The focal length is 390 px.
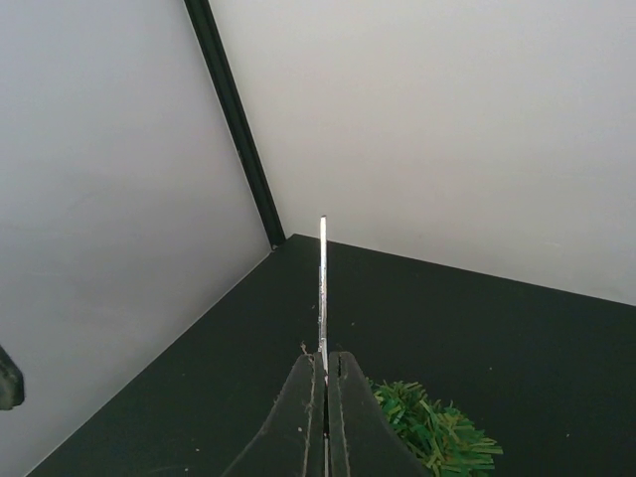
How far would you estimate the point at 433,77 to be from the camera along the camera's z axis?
1.705ft

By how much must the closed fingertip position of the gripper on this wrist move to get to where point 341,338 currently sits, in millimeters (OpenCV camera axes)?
(40, 121, 515)

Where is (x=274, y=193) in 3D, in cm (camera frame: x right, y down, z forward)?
(-8.8, -10.4, 87.2)

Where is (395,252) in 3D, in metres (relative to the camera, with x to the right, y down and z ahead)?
(0.156, 0.025, 0.754)

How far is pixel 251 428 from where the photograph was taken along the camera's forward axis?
0.516m

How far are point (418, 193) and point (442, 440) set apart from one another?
0.495 meters

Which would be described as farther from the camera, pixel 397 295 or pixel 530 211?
pixel 397 295

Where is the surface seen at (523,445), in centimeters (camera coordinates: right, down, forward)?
(22.8, 22.5, 42.0)

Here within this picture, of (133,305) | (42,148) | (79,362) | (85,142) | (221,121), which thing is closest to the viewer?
(42,148)

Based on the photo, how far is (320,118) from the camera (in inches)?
26.53

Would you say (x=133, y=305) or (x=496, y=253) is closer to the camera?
(x=496, y=253)

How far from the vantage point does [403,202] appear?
67.0 centimetres

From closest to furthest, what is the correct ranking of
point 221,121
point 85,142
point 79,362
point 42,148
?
1. point 42,148
2. point 85,142
3. point 79,362
4. point 221,121

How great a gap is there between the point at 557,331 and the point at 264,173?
0.610 m

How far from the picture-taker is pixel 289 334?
2.109 feet

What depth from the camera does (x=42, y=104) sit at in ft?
1.757

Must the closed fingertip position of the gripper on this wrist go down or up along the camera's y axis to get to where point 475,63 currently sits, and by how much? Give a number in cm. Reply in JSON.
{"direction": "up", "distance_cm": 25.3}

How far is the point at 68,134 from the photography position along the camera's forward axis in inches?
22.32

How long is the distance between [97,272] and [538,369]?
0.665 meters

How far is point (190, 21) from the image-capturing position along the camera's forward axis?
68.4cm

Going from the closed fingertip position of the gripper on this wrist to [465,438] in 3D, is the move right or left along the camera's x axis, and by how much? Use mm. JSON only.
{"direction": "right", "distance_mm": 72}

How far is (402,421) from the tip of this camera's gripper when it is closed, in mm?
130

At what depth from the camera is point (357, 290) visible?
0.693 metres

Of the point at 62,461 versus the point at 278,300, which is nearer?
the point at 62,461

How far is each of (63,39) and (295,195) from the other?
0.467 meters

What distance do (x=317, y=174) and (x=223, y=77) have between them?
25.5cm

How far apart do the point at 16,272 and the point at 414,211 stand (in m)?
0.615
